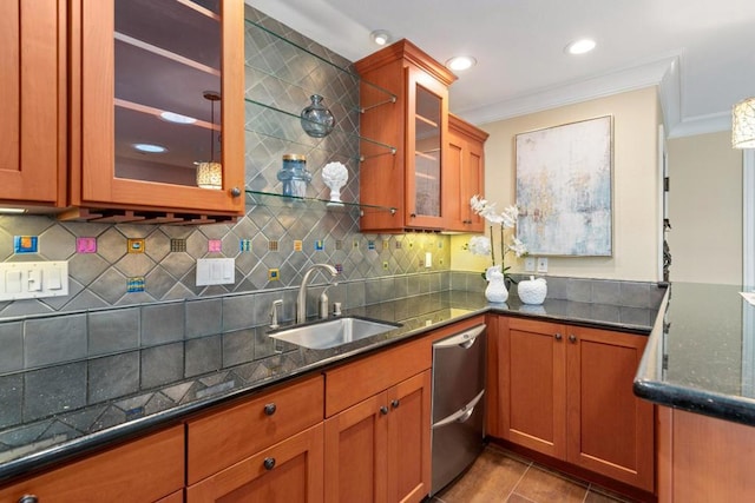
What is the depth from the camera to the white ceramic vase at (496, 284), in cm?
247.7
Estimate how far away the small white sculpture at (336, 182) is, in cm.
186.0
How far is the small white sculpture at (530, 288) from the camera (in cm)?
237.5
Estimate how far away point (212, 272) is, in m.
1.54
